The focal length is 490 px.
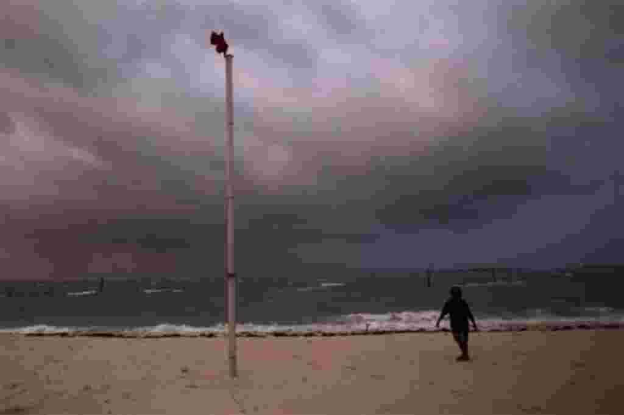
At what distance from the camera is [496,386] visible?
8773 millimetres

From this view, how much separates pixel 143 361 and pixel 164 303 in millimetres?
46604

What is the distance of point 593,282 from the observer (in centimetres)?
7575

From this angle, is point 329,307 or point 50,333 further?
point 329,307

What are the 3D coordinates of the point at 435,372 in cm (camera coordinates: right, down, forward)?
(258, 344, 1032)

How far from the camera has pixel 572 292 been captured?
179ft

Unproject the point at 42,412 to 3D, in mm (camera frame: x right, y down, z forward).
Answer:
(-4169, 3179, 7637)

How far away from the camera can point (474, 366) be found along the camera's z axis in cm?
1086

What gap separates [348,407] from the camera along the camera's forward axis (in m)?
7.65

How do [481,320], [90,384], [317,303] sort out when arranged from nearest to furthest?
[90,384], [481,320], [317,303]

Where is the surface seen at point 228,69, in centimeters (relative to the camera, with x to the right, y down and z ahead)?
(-169, -282, 1005)

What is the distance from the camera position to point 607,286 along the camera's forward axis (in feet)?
214

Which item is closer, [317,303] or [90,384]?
[90,384]

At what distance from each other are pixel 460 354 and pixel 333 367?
361 centimetres

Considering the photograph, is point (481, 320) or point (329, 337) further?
point (481, 320)

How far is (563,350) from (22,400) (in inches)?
471

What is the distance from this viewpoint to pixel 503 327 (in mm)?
20297

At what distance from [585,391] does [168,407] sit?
22.5 feet

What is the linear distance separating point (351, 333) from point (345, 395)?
928cm

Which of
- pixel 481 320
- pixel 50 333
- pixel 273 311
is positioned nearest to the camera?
pixel 50 333

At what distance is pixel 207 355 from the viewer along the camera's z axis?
42.5 ft

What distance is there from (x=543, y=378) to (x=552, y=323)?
562 inches

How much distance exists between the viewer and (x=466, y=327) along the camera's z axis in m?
11.9
